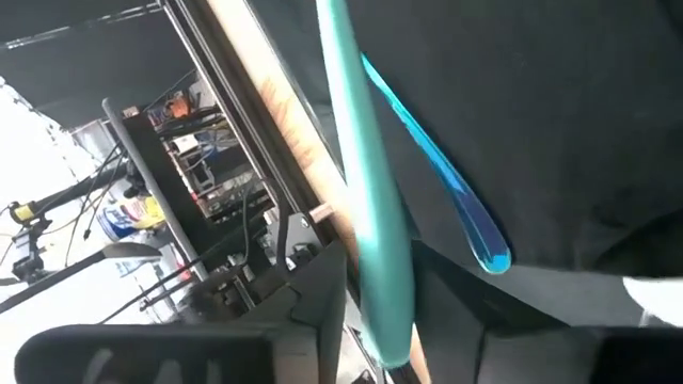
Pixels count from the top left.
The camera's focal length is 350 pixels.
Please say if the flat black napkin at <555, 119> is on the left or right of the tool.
Hmm, right.
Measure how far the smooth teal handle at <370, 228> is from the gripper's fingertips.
Approximately 2.0 centimetres.
